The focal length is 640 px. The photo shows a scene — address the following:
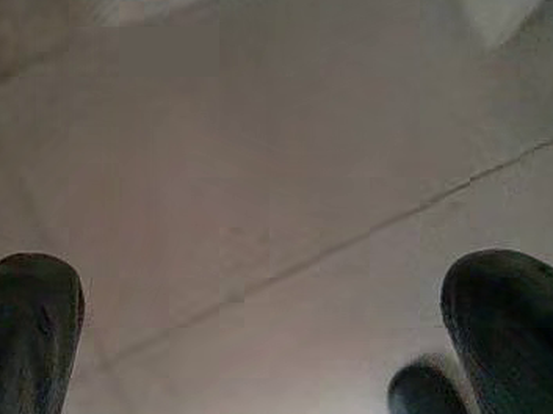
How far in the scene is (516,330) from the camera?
0.083 meters

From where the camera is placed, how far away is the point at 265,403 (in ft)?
2.100

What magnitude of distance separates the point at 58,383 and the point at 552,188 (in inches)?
24.74

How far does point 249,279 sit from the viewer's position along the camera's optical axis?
652 millimetres

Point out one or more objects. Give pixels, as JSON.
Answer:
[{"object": "pale tiled floor", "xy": [235, 190]}]

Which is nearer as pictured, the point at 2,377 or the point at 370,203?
the point at 2,377

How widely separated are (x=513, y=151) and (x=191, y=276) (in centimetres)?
34.2

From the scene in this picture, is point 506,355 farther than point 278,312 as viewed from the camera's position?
No

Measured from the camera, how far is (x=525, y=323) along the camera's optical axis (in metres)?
0.081

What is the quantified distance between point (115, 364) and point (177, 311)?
0.294ft

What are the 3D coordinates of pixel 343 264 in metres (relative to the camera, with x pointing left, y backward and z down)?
(-0.067, -0.647, 0.057)

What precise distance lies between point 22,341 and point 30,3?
2.413ft

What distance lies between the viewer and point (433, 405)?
23.81 inches

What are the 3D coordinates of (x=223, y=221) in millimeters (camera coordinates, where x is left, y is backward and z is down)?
(56, -660, 15)

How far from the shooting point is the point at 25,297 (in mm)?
80

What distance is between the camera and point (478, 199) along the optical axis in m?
0.646

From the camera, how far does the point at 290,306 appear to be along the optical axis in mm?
647
